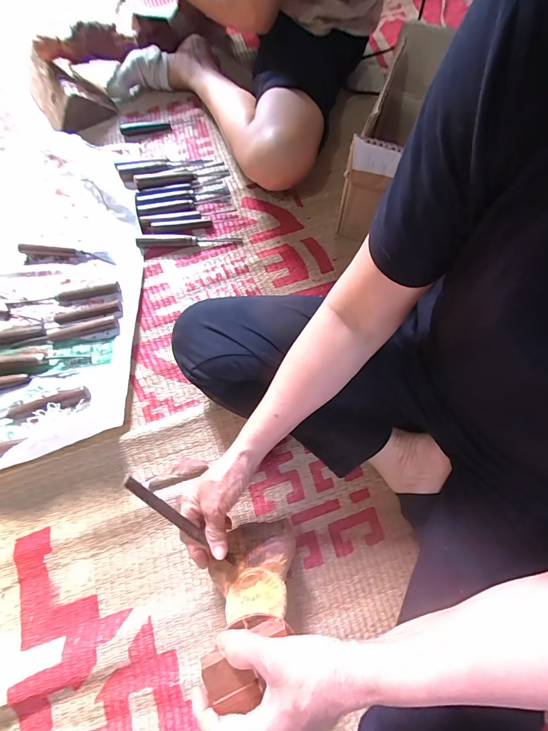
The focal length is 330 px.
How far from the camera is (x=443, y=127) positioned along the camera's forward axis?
179 mm

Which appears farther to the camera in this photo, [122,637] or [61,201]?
[61,201]

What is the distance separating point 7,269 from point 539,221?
72.2 centimetres

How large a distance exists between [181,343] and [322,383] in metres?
0.19

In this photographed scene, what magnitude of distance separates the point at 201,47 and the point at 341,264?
52.3 centimetres

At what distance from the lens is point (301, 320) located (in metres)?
0.42

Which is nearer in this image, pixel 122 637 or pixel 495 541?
pixel 495 541

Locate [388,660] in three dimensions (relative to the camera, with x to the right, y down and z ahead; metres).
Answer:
(0.088, 0.228, 0.257)

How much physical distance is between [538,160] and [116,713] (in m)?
0.65

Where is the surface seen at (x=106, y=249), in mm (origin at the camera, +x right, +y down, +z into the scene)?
(-300, -207, 593)

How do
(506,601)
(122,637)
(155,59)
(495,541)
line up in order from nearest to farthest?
(506,601) < (495,541) < (122,637) < (155,59)

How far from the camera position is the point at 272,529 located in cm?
43.2

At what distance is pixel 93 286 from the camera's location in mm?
571

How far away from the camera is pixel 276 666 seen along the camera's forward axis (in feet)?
0.86

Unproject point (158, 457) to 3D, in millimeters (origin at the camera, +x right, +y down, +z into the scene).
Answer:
(-171, 136, 493)

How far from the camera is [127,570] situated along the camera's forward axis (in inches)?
17.71

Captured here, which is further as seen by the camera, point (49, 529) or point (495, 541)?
point (49, 529)

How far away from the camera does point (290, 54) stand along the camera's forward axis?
0.60 metres

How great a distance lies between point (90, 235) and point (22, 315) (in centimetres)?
18.0

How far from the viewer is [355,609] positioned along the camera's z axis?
0.44 meters

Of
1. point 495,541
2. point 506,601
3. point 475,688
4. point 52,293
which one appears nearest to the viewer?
point 475,688

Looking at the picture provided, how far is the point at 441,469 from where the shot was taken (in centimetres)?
41.3

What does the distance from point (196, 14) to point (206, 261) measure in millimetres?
517
